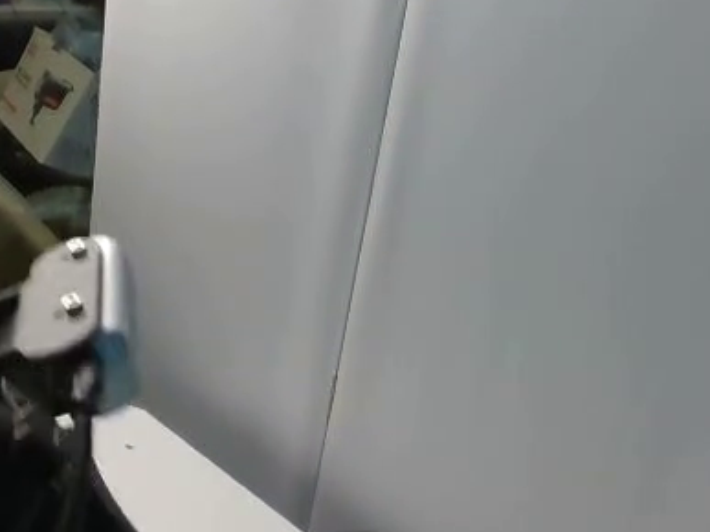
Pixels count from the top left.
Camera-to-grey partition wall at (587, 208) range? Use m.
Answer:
The picture puts the grey partition wall at (587, 208) at a depth of 0.806 meters.
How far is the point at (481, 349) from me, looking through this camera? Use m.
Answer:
The range from the camera to the point at (481, 349) is 0.895 meters.
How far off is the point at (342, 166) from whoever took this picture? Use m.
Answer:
Looking through the camera, the point at (342, 166) is about 0.972 meters away.
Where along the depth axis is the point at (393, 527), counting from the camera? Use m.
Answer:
In camera coordinates, the point at (393, 527) has a depth of 0.999 meters.
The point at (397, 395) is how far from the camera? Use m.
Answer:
The picture puts the point at (397, 395) at a depth of 0.971 meters.
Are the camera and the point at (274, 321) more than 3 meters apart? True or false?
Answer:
false
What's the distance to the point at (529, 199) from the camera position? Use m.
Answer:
Measured from the camera, the point at (529, 199) is 0.840 meters away.
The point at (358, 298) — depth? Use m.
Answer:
The point at (358, 298) sits 0.985 meters from the camera.
